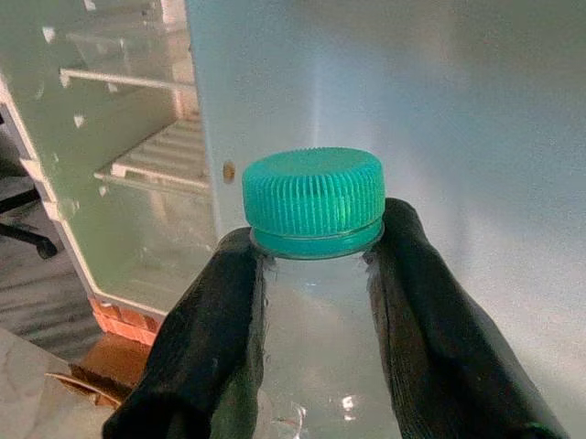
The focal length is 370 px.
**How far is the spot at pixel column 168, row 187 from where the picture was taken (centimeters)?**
Approximately 58.4 centimeters.

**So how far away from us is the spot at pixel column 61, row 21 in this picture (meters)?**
0.524 meters.

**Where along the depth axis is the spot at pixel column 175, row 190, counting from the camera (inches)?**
Somewhere near 22.8 inches.

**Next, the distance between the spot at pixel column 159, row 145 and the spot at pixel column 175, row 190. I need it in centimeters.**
Somewhere around 12.7 centimeters.

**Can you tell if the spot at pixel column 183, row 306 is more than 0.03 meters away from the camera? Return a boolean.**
true

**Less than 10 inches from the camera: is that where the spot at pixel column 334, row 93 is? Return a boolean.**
true

